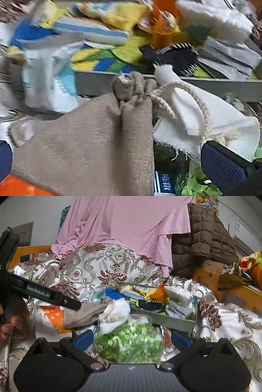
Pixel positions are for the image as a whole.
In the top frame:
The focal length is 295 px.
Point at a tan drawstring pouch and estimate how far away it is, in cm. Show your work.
Position in the image: (98, 155)
Endpoints: (32, 134), (153, 152)
Apparent size = √((153 - 32)² + (152 - 134)²) = 122 px
Real size ≈ 9.0 cm
Distance from the camera = focal length · real size / apparent size = 295 · 9.0 / 122 = 21.8 cm
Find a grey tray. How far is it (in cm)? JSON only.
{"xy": [234, 90], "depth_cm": 33.9}
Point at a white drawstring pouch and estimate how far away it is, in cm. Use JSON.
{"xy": [204, 116], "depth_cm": 21.3}
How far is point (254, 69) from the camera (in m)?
0.402
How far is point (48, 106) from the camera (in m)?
0.268
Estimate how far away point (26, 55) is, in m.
0.275
